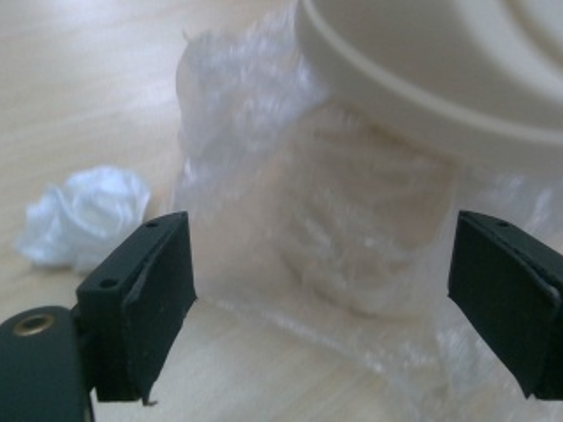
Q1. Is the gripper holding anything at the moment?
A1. No, its jaws are open and don't appear to be gripping anything.

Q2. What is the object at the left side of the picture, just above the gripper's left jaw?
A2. It is a crumpled white wad that looks like paper or tissue.

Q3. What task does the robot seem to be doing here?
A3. It seems to be picking up or clearing items from a table, though the exact task isn't certain.

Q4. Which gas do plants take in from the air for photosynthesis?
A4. Carbon dioxide

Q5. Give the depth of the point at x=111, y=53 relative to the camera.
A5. Roughly 0.323 m

